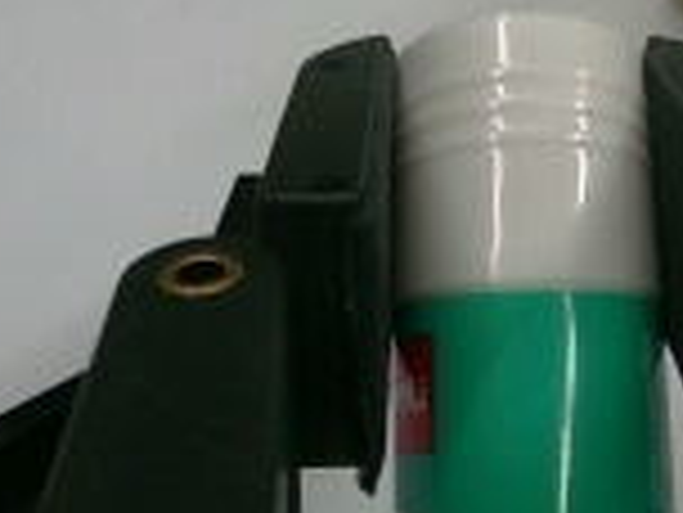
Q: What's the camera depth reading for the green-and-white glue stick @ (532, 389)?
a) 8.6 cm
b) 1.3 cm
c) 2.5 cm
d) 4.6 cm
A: a
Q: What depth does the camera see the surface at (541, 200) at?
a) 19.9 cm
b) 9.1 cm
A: b
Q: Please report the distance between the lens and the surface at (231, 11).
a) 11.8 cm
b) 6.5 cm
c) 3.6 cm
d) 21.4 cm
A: d
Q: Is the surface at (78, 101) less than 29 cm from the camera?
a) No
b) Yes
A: b
